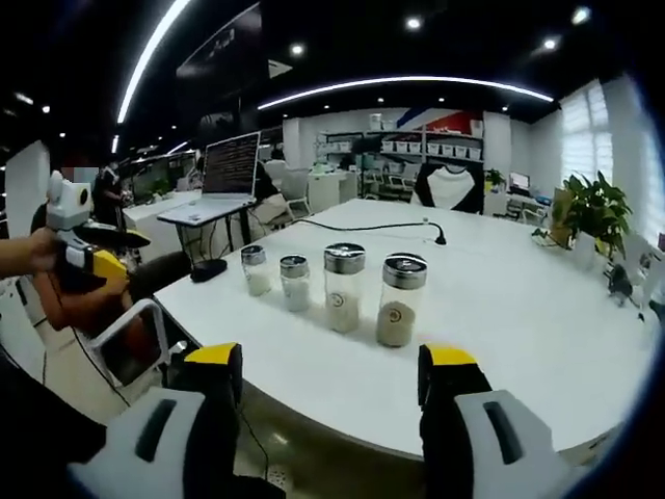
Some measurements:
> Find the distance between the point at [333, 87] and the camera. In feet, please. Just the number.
11
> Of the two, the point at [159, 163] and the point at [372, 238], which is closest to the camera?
point at [372, 238]
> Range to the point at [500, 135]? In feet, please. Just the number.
10
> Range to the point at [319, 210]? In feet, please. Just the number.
12
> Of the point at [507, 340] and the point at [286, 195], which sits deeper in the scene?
point at [286, 195]
